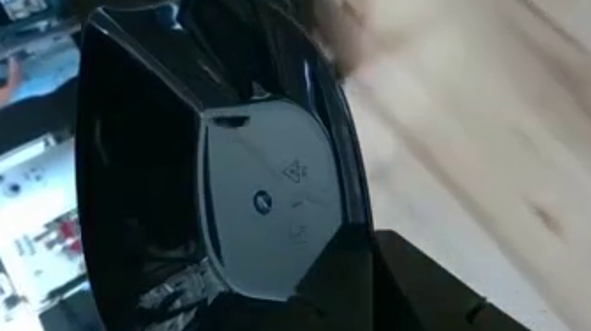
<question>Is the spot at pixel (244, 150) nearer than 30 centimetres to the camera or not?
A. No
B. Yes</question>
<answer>B</answer>
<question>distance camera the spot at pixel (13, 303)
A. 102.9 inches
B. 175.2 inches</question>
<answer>B</answer>
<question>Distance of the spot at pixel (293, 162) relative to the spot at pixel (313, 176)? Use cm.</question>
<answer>0.6 centimetres</answer>
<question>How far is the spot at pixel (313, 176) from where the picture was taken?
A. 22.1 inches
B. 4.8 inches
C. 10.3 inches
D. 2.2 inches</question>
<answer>B</answer>
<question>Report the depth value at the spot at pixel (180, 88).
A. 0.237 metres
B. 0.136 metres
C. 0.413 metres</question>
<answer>B</answer>
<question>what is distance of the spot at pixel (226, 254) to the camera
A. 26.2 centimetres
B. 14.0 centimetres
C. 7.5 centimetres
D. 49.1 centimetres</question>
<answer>B</answer>
